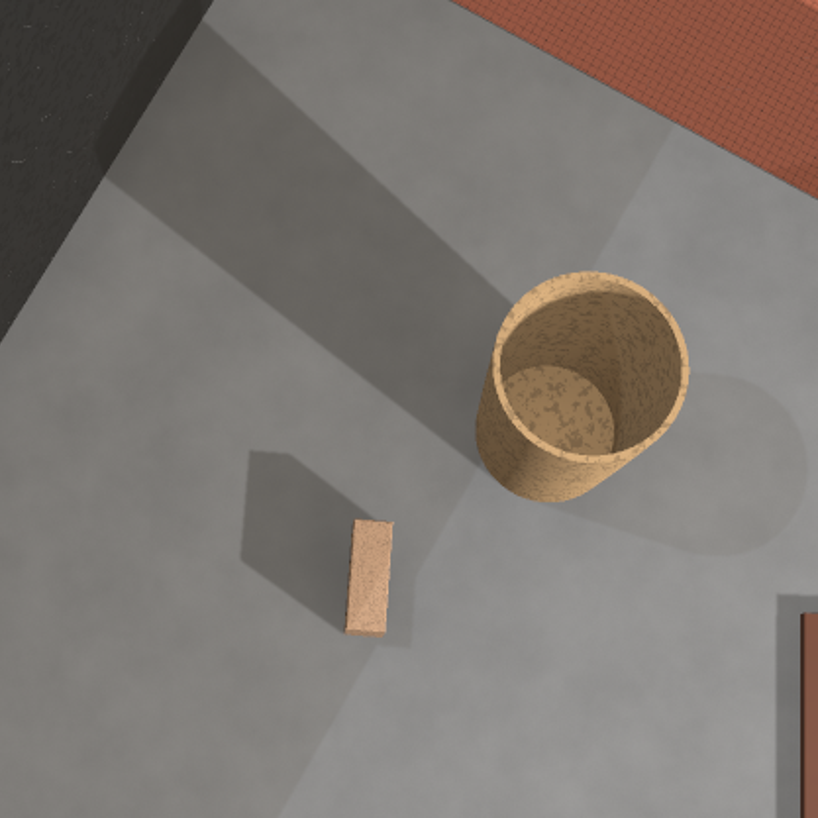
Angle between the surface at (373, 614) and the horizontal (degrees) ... 0
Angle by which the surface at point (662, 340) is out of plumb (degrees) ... 2
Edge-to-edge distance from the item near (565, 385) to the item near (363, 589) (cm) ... 7.0
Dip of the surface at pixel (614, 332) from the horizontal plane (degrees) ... 88
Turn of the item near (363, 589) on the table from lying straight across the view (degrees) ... 86
